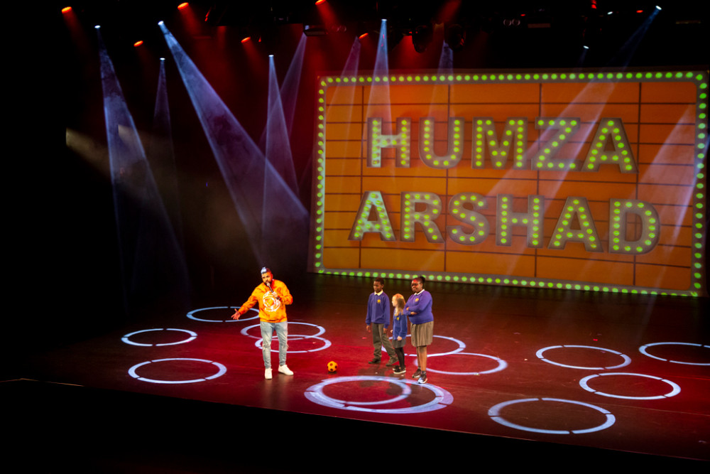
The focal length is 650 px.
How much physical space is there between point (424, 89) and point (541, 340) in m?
7.43

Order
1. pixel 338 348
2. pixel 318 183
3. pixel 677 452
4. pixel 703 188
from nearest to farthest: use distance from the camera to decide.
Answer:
pixel 677 452 → pixel 338 348 → pixel 703 188 → pixel 318 183

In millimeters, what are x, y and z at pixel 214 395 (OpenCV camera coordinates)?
(-1627, 1837, 7551)

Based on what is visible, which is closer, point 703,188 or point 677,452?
point 677,452

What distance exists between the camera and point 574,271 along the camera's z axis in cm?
1487

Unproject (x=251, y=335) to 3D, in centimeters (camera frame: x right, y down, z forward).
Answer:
(-168, 161, 1061)

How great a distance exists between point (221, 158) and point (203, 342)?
304 inches

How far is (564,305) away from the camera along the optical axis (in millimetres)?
13156

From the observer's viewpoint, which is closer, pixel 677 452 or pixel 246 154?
pixel 677 452

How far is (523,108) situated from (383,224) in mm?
4275

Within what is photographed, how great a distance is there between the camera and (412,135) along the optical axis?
16.0 meters

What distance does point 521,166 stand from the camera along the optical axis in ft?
49.5

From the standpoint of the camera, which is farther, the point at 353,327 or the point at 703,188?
the point at 703,188

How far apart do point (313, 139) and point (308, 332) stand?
698cm

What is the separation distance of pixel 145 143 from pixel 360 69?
18.0 ft

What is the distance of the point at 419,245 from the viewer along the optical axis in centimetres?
1597

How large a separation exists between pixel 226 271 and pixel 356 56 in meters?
6.28

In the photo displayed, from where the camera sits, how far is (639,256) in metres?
14.4

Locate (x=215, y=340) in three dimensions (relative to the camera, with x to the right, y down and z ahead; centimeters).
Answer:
(-220, 164, 1027)

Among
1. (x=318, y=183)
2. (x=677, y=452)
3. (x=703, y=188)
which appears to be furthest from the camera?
(x=318, y=183)

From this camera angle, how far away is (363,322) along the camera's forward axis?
11.6 m

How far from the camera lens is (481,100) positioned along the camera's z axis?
15.3 m

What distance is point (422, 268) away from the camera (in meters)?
16.0
